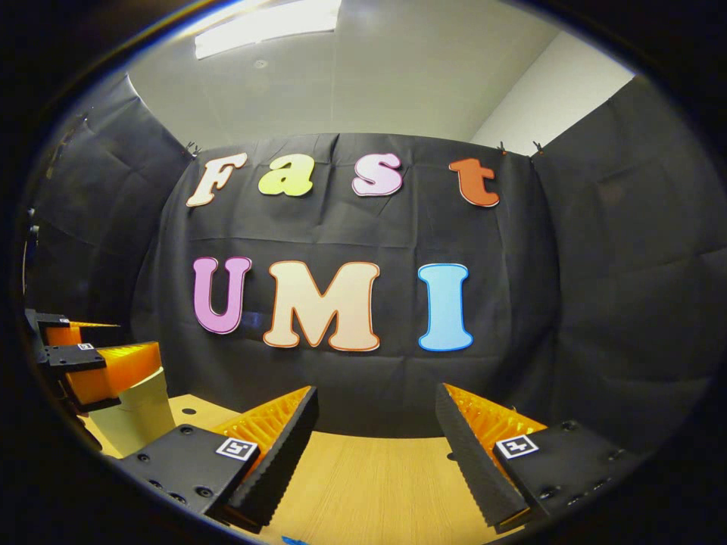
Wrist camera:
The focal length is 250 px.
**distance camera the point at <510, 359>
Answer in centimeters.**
approximately 61.7 cm

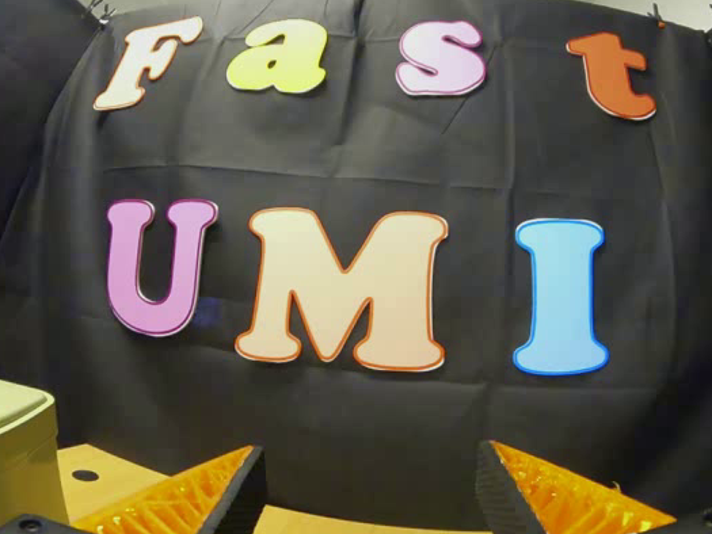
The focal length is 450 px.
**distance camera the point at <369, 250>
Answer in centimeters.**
approximately 74.3 cm

